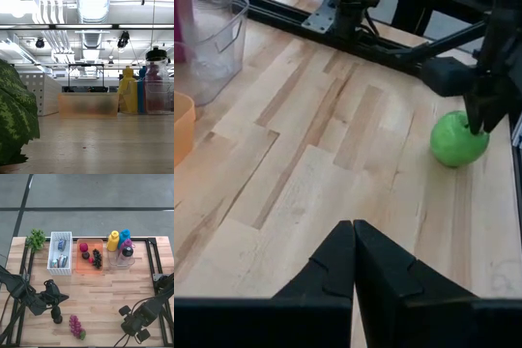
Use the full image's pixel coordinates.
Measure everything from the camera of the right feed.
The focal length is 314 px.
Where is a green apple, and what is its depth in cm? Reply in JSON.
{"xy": [458, 138], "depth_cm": 43.4}
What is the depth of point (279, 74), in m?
0.550
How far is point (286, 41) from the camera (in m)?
0.621
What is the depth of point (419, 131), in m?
0.523
